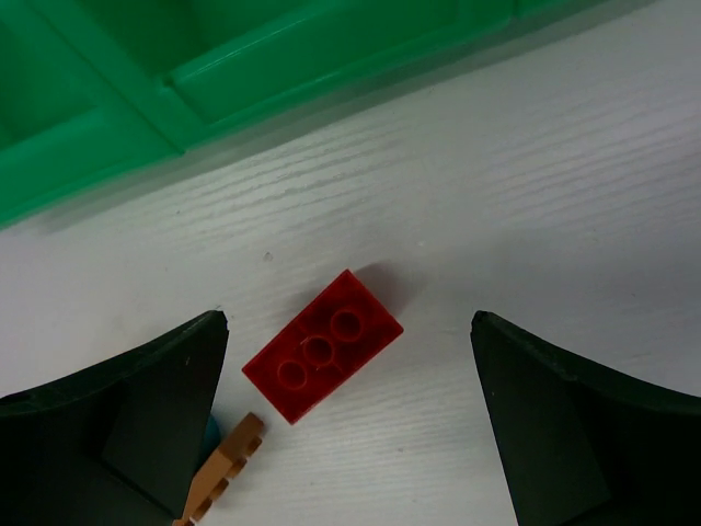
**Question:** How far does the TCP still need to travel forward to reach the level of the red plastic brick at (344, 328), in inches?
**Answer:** 0.3

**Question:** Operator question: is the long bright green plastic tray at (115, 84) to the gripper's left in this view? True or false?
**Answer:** True

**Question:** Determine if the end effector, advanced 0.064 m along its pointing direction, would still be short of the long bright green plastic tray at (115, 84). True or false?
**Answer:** False

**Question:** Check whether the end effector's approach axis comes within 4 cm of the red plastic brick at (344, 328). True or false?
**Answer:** True

